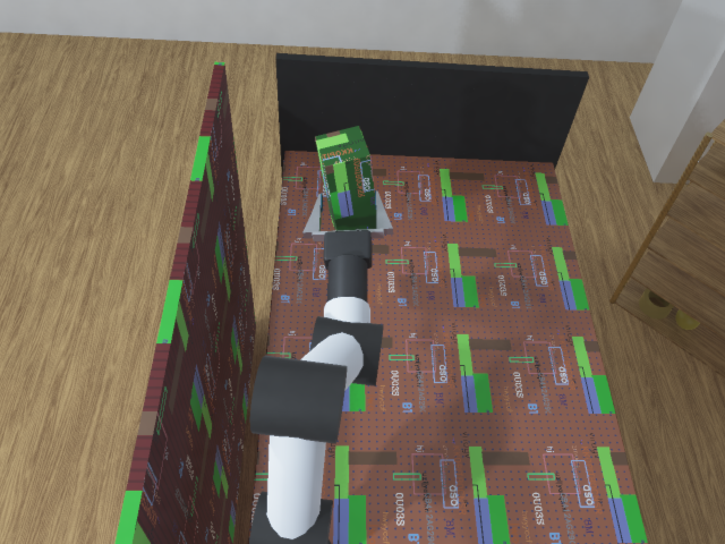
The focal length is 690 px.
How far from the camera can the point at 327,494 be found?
3.640 feet

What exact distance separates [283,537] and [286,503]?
6.3 centimetres

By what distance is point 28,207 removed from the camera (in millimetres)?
2440

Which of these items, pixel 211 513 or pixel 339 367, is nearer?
pixel 339 367

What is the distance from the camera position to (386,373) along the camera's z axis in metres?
1.250

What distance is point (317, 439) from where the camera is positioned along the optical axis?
2.523 ft

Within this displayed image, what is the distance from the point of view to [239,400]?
183.6 centimetres

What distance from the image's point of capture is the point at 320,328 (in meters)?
0.956

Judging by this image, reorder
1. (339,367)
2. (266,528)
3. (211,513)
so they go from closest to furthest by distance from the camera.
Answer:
(339,367) < (266,528) < (211,513)

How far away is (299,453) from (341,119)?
0.908 m

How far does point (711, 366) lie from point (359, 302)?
1656 millimetres

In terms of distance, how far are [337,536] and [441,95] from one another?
90.3cm

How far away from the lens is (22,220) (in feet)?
7.888

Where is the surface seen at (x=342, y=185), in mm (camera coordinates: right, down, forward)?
(-31, -136, 1089)

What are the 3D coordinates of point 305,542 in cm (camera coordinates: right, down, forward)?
(-7.1, 33.7, 86.9)

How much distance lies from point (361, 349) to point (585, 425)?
0.502 metres

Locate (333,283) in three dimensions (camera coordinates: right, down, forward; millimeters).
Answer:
(-42, 17, 1021)

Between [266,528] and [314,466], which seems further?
[266,528]

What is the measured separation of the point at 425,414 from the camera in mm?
1204

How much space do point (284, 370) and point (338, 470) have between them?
0.430m

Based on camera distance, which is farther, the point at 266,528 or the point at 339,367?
the point at 266,528

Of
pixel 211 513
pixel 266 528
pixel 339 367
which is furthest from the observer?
pixel 211 513

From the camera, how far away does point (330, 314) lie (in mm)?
992
